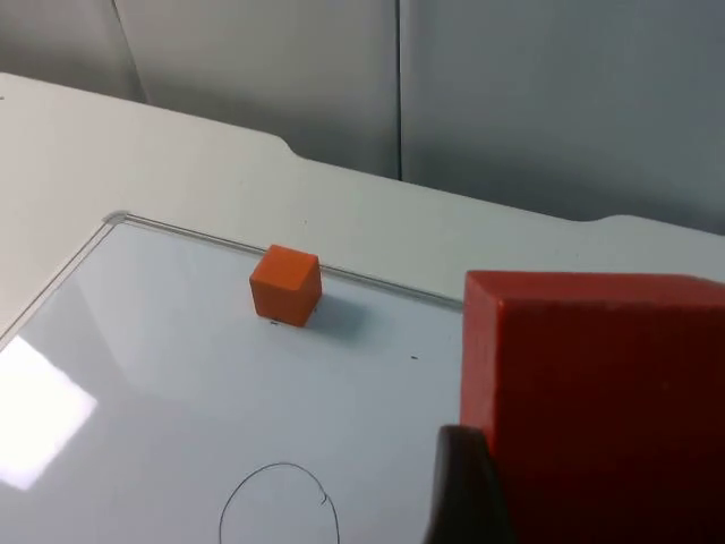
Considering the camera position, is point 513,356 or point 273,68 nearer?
point 513,356

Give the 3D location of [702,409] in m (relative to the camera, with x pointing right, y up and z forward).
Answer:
(0.048, -0.017, 0.099)

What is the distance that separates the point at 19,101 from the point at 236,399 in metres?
0.606

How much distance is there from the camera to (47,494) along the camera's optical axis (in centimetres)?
54.9

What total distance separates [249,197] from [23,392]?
315 mm

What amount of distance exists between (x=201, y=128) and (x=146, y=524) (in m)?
0.529

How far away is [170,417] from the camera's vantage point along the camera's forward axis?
59.2 centimetres

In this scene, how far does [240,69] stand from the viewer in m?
0.871

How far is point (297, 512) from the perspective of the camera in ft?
1.740

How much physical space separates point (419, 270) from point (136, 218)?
1.050 ft

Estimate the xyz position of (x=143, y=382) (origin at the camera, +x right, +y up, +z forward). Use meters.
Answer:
(-0.194, -0.080, 0.618)

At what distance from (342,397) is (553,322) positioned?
0.511 metres

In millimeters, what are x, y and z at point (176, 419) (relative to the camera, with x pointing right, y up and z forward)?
(-158, -109, 590)

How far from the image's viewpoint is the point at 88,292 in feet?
2.278

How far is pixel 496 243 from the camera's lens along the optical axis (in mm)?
731

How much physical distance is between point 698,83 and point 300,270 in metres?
0.407

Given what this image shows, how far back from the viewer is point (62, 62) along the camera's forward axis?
999 millimetres

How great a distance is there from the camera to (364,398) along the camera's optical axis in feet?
1.963

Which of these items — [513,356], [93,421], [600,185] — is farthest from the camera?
[600,185]

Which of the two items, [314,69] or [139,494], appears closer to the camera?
[139,494]

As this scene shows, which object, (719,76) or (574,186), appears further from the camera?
(574,186)

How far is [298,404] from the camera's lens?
59.6 cm

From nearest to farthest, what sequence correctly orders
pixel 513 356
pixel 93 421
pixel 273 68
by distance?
1. pixel 513 356
2. pixel 93 421
3. pixel 273 68
